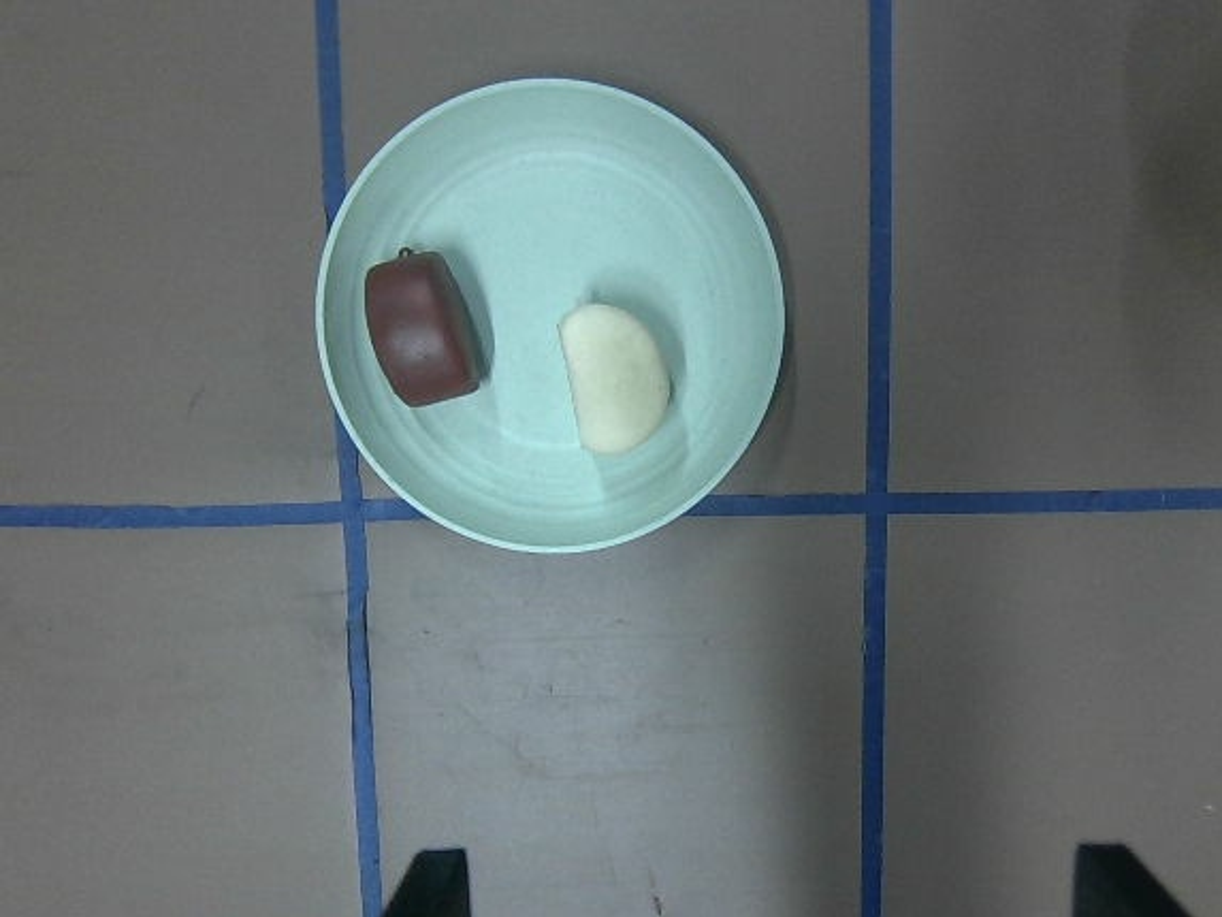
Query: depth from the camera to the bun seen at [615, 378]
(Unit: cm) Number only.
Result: 40.7
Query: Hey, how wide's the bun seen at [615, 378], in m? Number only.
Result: 0.040
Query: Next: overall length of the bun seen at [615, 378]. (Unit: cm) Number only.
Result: 6.1
